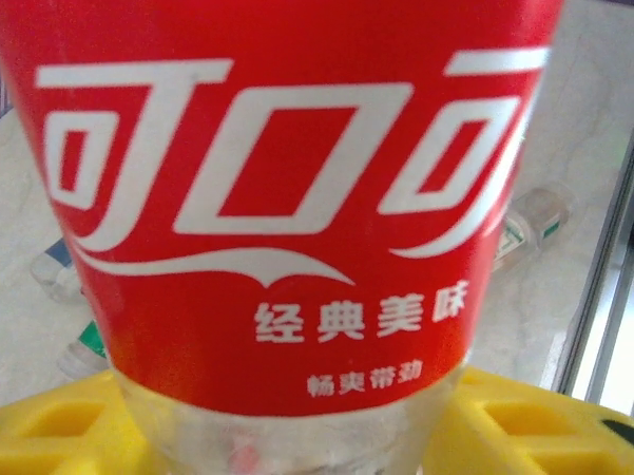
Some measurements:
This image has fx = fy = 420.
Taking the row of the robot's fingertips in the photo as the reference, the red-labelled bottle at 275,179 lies above it.
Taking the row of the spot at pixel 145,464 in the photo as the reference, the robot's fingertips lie above it.
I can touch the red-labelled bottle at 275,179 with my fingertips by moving 0.1in left, 2.2in up and 1.0in back.
